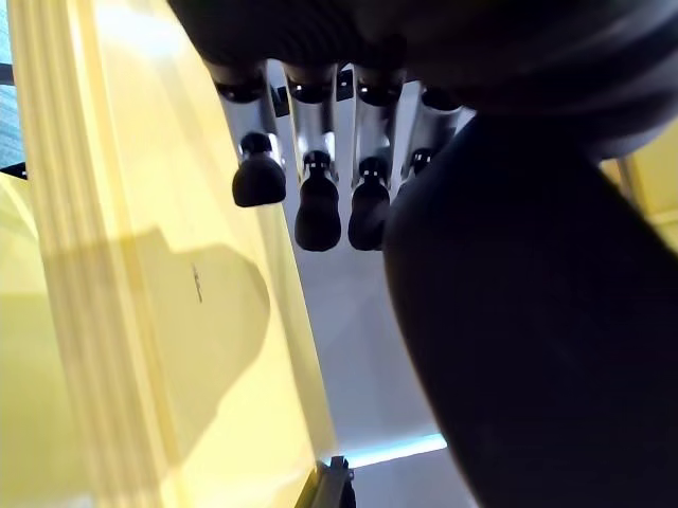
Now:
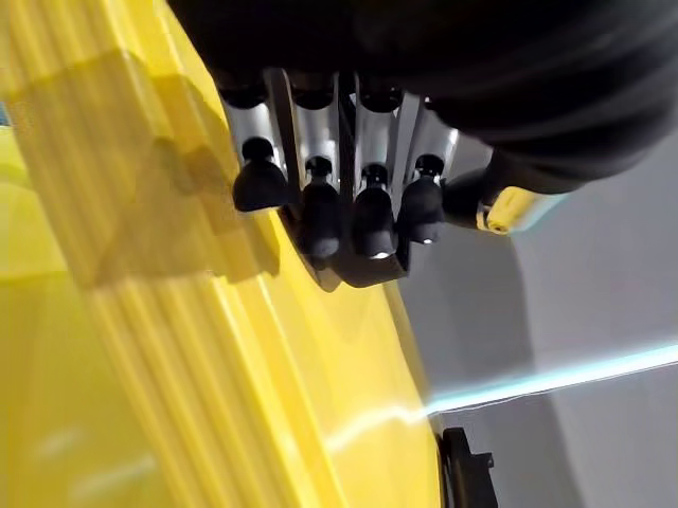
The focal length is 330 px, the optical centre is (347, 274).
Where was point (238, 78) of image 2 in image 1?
on the gripper
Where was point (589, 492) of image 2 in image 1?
out of view
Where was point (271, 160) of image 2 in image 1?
on the gripper
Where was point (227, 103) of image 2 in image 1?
on the gripper
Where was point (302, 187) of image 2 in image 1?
on the gripper
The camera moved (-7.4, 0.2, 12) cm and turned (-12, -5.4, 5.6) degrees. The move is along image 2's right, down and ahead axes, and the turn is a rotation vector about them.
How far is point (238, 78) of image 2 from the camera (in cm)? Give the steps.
Match in image 1: it moves with the camera, so can't triangulate
Depth ~ 7.7 cm
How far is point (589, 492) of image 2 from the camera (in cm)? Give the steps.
Match in image 1: out of view, so can't triangulate
Depth ~ 77.7 cm
